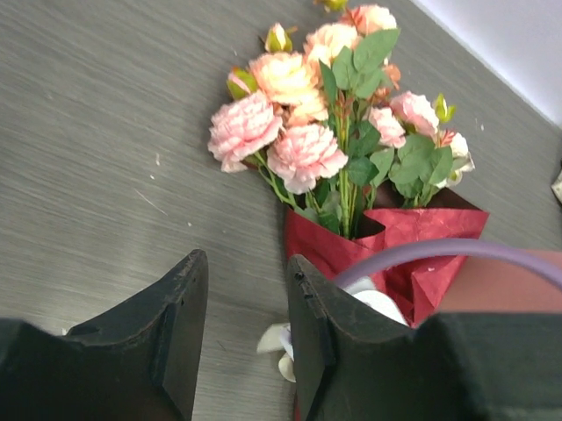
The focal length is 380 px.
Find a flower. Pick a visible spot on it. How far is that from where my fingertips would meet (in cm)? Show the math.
Where the fingertips would meet: pixel (245, 258), depth ≈ 14.9 cm
Flower: pixel (248, 124), depth ≈ 32.8 cm
Ahead = object depth − fingertip depth = 32.8 − 14.9 = 17.9 cm
Right of the fingertips ≈ -0.1 cm
Down from the fingertips ≈ -9.4 cm
Distance = √(ahead² + right² + down²) = √(17.9² + (-0.1)² + (-9.4)²) = 20.2 cm
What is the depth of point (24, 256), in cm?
29.5
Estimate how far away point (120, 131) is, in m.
0.336
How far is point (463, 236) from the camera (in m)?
0.425
